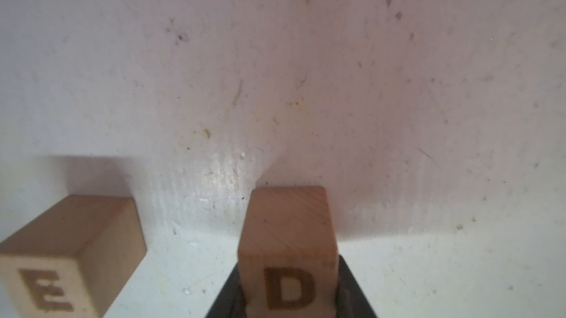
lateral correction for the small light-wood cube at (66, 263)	left
